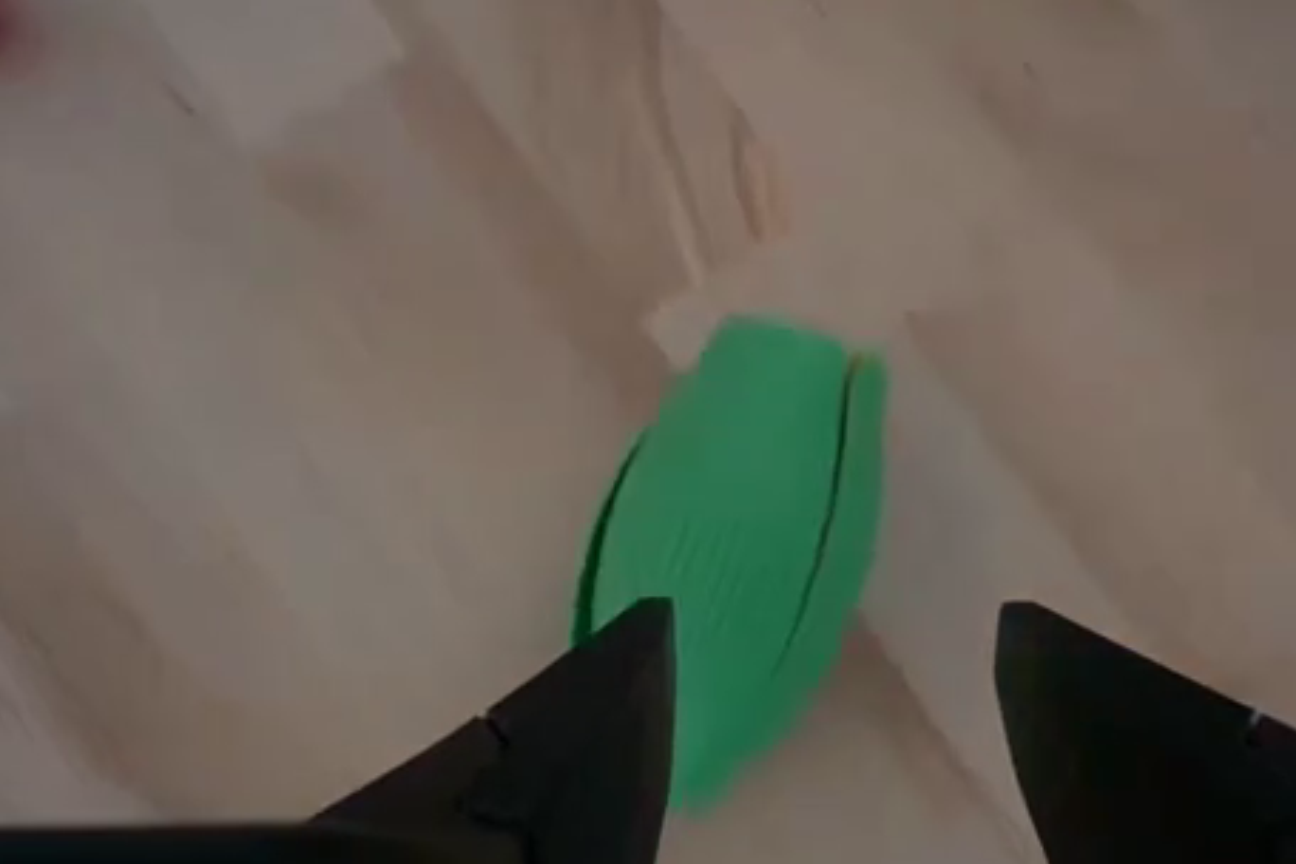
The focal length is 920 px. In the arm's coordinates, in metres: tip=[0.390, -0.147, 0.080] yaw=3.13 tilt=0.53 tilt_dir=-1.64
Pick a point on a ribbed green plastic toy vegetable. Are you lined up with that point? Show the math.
Ribbed green plastic toy vegetable: pixel (737, 541)
Going straight down, the gripper lands at: (808, 656)
Error right in the image ≈ -0.012 m
Error up in the image ≈ 0.019 m
Image right, in the arm's axes = (cos(yaw), sin(yaw)) = (cos(3.13), sin(3.13)) = (-1.000, 0.012)
Image up, in the arm's axes = (-sin(yaw), cos(yaw)) = (-0.012, -1.000)
Move = error right × image right + error up × image up = -0.012 × (-1.000, 0.012) + 0.019 × (-0.012, -1.000) = (0.012, -0.019) m
Target = tip + move = (0.390, -0.147) + (0.012, -0.019) = (0.402, -0.166) m
Length of the move = √(0.012² + (-0.019)²) = 0.022 m
Lined up (within 0.02 m)? 0.022 ≥ 0.02, so no
